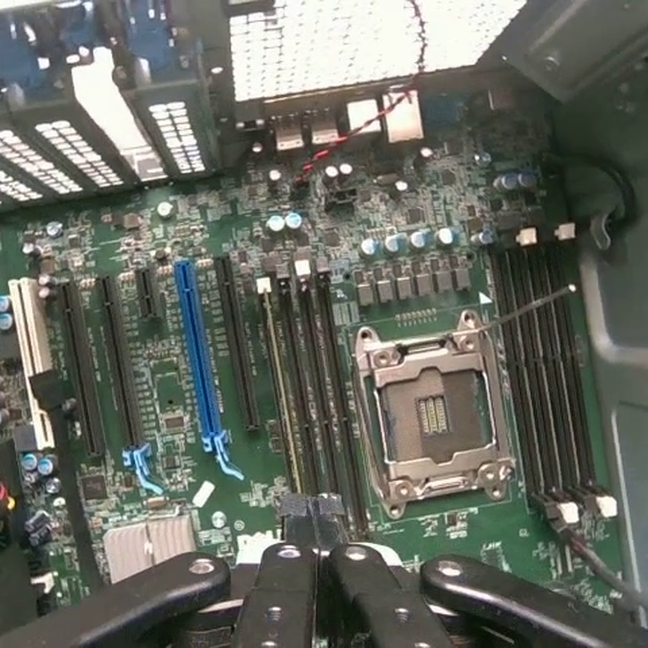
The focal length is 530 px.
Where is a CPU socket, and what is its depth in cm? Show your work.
Position in the image: (428, 392)
Edge pixels: (419, 338), (445, 494)
Size in pixels = √((445 − 419)² + (494 − 338)²) = 158 px
True size ≈ 8.4 cm
Depth = focal length × true size / size in pixels = 530 × 8.4 / 158 = 28.2 cm
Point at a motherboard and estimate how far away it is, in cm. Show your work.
Position in the image: (320, 297)
Edge pixels: (15, 441), (587, 342)
Size in pixels = √((587 − 15)² + (441 − 342)²) = 581 px
True size ≈ 31.0 cm
Depth = focal length × true size / size in pixels = 530 × 31.0 / 581 = 28.3 cm
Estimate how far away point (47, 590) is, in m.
0.274
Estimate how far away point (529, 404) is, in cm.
28.6
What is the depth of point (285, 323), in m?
0.278
